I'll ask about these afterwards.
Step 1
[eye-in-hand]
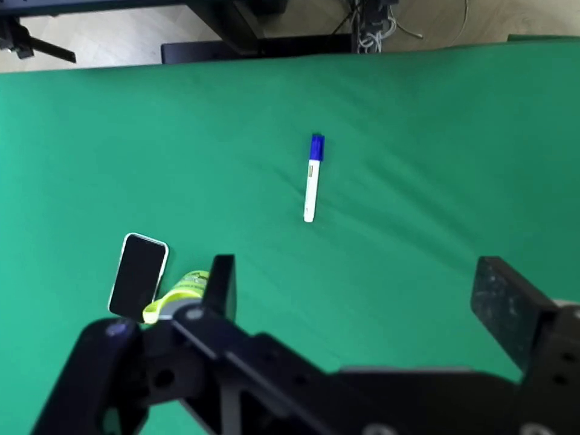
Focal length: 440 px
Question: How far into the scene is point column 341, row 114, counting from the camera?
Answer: 66.6 cm

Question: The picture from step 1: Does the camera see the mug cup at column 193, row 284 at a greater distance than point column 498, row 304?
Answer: Yes

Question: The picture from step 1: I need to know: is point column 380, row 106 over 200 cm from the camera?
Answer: No

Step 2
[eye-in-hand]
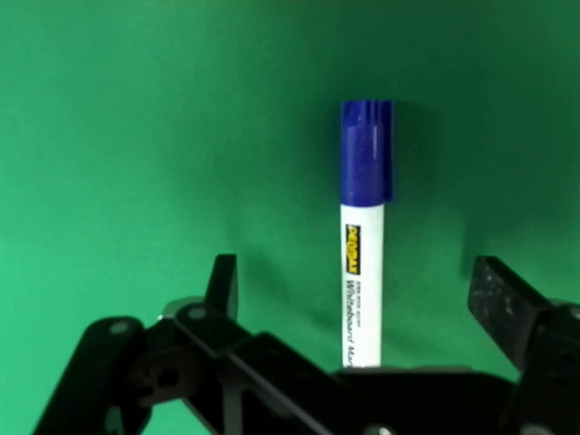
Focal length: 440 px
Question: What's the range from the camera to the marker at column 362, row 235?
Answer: 16.4 cm

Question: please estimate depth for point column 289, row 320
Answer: 18.9 cm

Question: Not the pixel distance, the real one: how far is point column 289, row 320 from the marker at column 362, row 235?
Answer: 5.2 cm

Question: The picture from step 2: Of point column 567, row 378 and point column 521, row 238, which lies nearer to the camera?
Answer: Point column 567, row 378

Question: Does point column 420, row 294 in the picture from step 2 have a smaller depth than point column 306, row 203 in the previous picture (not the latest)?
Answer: Yes

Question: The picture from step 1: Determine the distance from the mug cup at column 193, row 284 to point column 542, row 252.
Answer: 53.4 cm

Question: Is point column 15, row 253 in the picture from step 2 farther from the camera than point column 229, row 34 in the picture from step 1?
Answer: No

